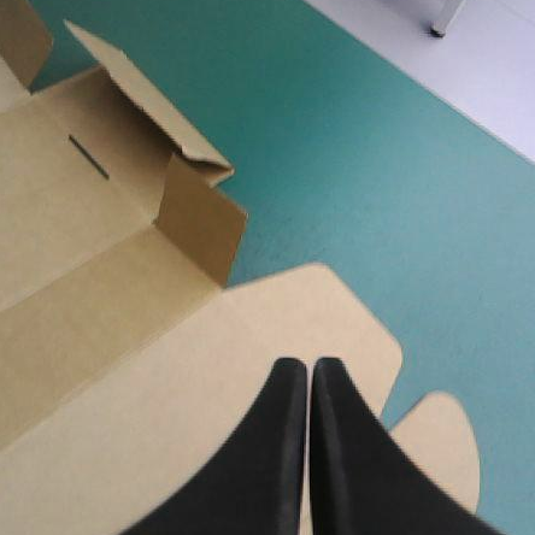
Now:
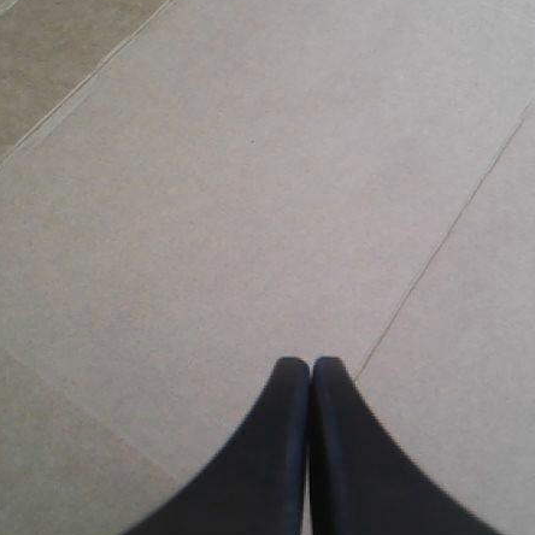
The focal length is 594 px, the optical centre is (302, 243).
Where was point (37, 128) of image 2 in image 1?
[7, 444]
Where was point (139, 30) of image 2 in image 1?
[101, 376]
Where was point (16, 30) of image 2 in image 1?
[13, 348]
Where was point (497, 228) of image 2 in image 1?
out of view
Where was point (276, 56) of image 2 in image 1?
[187, 427]
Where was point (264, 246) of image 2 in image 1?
out of view
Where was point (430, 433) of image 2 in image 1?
out of view
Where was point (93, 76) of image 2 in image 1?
[58, 408]
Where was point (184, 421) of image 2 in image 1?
out of view
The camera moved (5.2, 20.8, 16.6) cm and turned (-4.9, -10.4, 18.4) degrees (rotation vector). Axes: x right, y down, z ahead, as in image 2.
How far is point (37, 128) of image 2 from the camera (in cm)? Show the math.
In image 1: (7, 444)
Lens distortion: small
Corrected for the turn = (7, 444) rotated by (4.9, 10.4, -18.4) degrees = (198, 438)
Disparity in y = 438 - 128 = 310 px
Pixels from centre = 438 - 243 = 195 px
Depth = (focal length * move down - pixels from centre * move ahead) / disparity = (594 * 20.8 - 195 * 16.6) / 310 = (12355.2 - 3237) / 310 = 9118.2 / 310 = 29.4 cm
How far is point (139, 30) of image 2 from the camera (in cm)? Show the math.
In image 1: (101, 376)
Lens distortion: small
Corrected for the turn = (101, 376) rotated by (4.9, 10.4, -18.4) degrees = (257, 357)
Disparity in y = 357 - 30 = 327 px
Pixels from centre = 357 - 243 = 114 px
Depth = (focal length * move down - pixels from centre * move ahead) / disparity = (594 * 20.8 - 114 * 16.6) / 327 = (12355.2 - 1892.4) / 327 = 10462.8 / 327 = 32.0 cm
